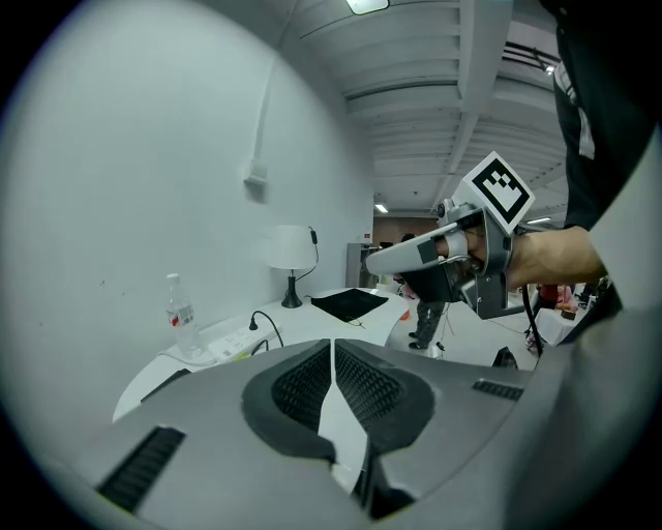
Q1. Is it the case that the spot at (314, 182) is closer to the camera than the spot at (259, 143)?
A1. nope

Q2. I'm wondering how far the spot at (337, 276) is from the spot at (365, 314). Answer in mm.
A2. I get 685 mm.

Q3. Check whether the distance from the camera to the spot at (337, 276) is below 3000 mm.
A3. yep

Q4. Is the spot at (365, 314) nearer the camera than the spot at (423, 242) is?
A4. nope

